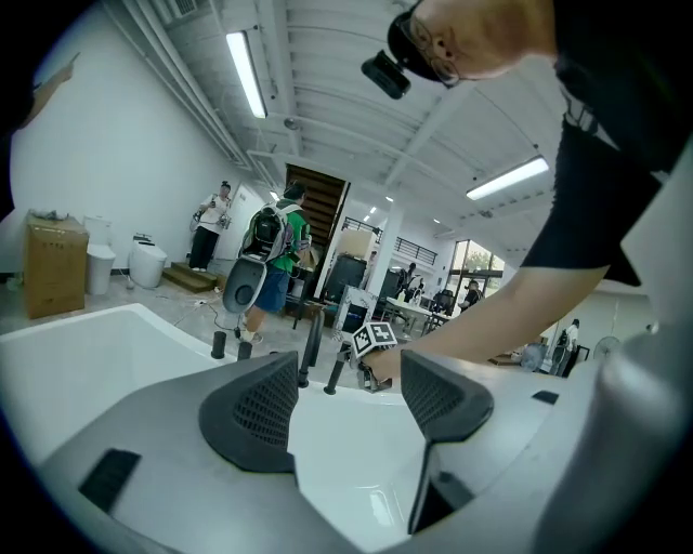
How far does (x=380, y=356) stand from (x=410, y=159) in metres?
2.407

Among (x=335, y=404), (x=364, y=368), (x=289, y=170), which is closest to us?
(x=364, y=368)

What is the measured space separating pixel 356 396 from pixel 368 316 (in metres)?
1.865

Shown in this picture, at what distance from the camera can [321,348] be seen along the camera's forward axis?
1904 millimetres

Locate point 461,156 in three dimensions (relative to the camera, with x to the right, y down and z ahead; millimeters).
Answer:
(1479, -1562, 1622)

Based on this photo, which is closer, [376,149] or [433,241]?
[376,149]

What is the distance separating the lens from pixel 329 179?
3114 mm

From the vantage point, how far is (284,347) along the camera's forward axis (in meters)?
1.627

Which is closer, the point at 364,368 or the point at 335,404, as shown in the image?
the point at 364,368

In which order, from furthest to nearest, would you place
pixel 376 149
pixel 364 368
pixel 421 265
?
1. pixel 421 265
2. pixel 376 149
3. pixel 364 368

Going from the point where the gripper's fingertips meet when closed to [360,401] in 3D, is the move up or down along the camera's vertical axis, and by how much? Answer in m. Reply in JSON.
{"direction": "down", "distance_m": 0.394}

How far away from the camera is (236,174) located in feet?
10.167

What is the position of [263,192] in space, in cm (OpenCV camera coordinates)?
(-269.4, -259.4, 447.4)

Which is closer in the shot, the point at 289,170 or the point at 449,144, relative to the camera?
the point at 449,144

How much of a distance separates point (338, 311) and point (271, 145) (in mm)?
3392

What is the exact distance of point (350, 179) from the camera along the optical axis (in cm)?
277.4

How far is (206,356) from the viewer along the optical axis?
1.303 ft

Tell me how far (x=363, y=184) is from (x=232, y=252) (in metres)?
4.087

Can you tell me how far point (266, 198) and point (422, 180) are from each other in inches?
180.96

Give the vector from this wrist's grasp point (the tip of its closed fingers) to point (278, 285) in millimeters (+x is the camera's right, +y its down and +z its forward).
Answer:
(-618, 39, 1233)

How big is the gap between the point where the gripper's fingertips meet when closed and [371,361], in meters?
0.302

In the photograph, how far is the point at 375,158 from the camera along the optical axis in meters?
2.352

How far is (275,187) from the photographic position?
13.056ft

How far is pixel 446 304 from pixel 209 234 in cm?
567.6

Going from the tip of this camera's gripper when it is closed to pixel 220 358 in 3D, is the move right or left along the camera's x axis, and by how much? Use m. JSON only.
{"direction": "left", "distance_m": 0.432}

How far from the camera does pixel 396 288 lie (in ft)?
10.477

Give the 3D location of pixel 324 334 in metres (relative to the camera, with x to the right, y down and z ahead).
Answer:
(-0.380, 0.913, 2.360)
